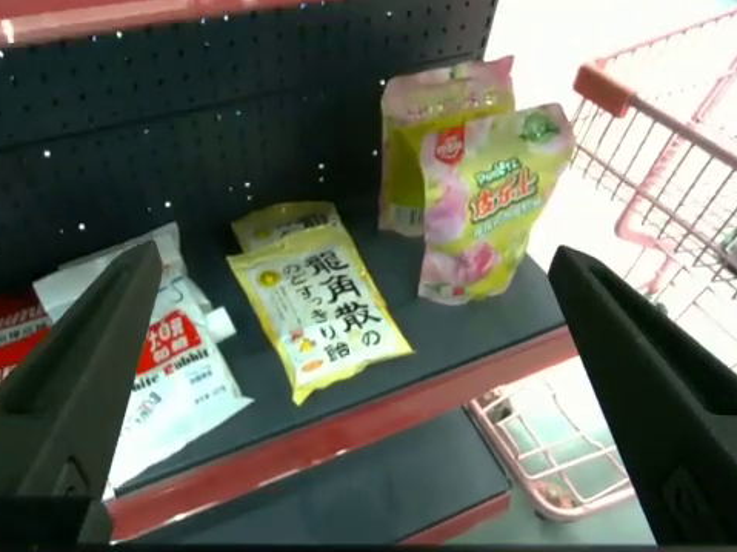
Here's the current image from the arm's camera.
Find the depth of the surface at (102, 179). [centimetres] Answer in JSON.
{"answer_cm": 50}
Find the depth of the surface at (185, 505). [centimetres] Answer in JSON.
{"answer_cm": 43}
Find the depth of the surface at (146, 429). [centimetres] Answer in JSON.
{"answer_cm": 42}
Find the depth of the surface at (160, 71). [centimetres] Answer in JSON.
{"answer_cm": 46}
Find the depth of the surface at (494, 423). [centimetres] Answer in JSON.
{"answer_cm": 91}
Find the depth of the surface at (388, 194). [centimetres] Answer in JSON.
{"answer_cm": 60}
